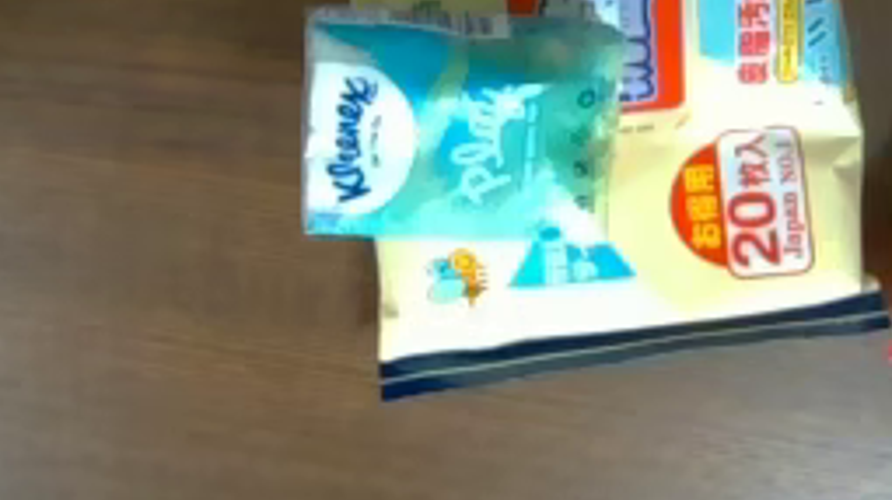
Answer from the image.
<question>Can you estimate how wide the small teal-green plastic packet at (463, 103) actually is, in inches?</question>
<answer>2.9</answer>
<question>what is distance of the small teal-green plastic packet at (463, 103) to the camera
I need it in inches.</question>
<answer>10.2</answer>
